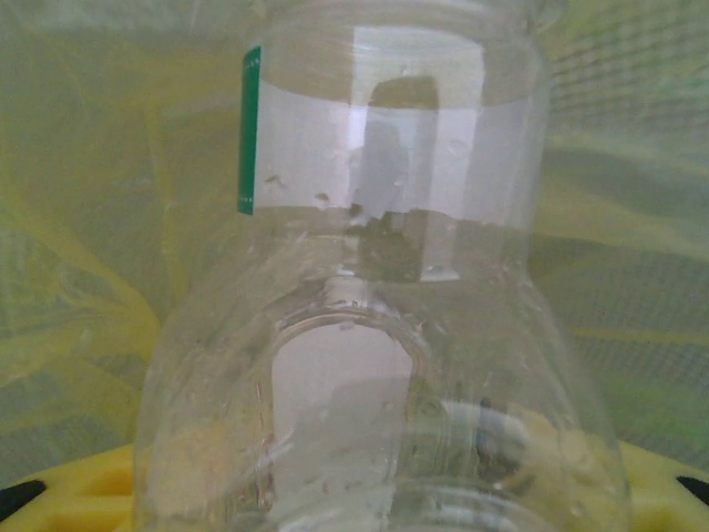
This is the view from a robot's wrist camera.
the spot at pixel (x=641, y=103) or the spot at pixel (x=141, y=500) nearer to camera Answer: the spot at pixel (x=141, y=500)
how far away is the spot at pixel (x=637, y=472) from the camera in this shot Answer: 6.2 cm
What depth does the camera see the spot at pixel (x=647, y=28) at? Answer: 28.6 cm
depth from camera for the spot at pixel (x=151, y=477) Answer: 7.0 cm
